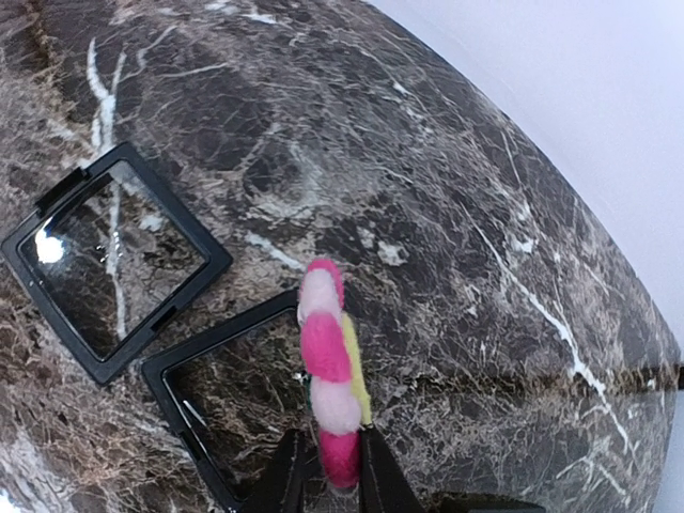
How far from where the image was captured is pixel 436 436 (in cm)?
15.8

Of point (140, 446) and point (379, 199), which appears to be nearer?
point (140, 446)

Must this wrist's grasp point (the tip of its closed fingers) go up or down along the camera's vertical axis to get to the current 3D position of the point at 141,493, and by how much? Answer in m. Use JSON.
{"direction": "down", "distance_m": 0.038}

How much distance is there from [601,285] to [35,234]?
36.9cm

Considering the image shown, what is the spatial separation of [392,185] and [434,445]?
5.22 inches

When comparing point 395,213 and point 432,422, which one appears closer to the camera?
point 432,422

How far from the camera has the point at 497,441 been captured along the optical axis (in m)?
0.171

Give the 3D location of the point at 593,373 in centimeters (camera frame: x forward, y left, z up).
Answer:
(22.0, -19.9, -8.9)

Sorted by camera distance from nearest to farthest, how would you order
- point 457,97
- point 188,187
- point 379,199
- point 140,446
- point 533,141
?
1. point 140,446
2. point 188,187
3. point 379,199
4. point 457,97
5. point 533,141

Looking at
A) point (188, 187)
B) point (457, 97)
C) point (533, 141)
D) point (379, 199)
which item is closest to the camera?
point (188, 187)

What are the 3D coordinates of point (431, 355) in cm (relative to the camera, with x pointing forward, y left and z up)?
(16.8, -4.8, -4.7)

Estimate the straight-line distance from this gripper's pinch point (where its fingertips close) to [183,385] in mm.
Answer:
64

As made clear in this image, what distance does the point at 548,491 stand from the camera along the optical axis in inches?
7.00

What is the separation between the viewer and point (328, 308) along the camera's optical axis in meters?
0.090

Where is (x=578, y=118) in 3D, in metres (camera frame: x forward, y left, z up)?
(0.222, -0.189, 0.106)

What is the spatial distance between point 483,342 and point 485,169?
0.365ft

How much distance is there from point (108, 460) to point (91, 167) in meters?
0.114

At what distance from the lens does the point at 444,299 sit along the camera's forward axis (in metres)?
0.180

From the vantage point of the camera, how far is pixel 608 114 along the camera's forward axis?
205 millimetres

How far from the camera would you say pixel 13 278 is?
107mm

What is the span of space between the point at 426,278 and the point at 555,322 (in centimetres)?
11.2

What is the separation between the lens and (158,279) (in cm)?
13.0

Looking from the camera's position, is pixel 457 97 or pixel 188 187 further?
pixel 457 97

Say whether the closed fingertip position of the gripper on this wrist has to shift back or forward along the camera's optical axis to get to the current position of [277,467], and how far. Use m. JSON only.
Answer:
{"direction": "back", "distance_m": 0.023}

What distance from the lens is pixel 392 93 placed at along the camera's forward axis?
0.206 m

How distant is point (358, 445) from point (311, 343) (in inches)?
1.10

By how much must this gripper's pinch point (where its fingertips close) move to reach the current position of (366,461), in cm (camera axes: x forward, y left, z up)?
(-2.0, -0.7, 0.6)
